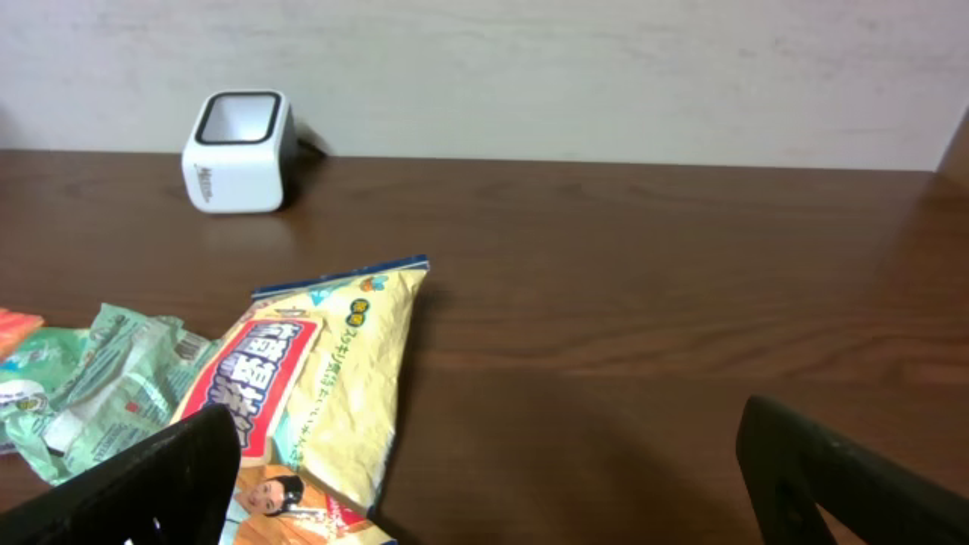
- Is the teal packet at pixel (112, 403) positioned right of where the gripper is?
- Nope
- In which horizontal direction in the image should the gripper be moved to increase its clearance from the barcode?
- Right
